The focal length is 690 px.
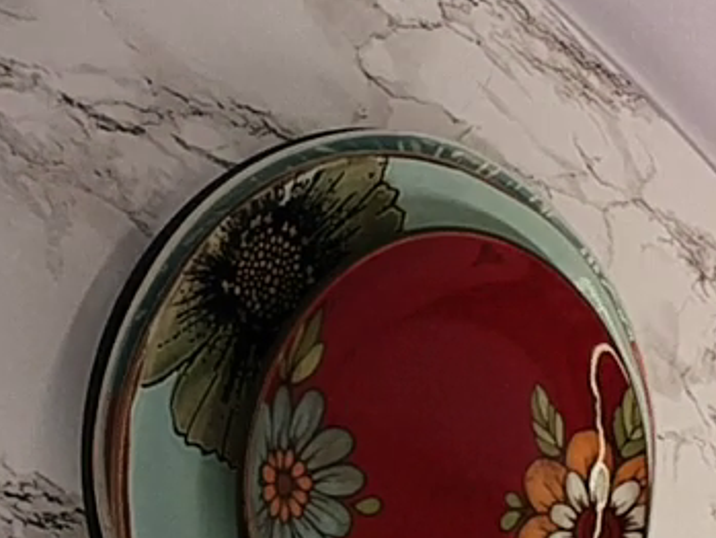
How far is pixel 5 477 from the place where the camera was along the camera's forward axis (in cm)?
17.5

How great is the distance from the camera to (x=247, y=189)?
0.613ft

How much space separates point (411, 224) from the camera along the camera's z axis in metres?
0.219

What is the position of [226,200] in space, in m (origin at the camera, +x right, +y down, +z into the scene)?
(-0.036, -0.019, 0.185)

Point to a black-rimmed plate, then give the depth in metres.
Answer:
[101,401], 0.161 metres

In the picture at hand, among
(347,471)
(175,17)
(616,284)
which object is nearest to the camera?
(347,471)

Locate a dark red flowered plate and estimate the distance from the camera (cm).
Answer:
(442, 483), 20.0 cm

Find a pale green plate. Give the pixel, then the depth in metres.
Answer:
[189, 493], 0.162 metres

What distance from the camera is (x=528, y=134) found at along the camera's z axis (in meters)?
0.317

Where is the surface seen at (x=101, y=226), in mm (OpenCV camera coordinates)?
(-80, -13, 207)

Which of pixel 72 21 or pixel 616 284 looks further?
pixel 616 284

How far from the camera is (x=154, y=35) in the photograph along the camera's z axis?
0.230 metres

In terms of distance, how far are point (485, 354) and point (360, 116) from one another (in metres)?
0.108

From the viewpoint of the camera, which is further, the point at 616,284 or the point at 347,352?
the point at 616,284

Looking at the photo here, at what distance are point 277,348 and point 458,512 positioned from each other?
0.263ft

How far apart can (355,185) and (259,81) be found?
0.229ft

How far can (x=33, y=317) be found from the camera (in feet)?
0.624

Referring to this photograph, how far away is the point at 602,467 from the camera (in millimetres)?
234

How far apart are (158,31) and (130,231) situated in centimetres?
7.4

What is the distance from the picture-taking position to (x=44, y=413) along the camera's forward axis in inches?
7.30
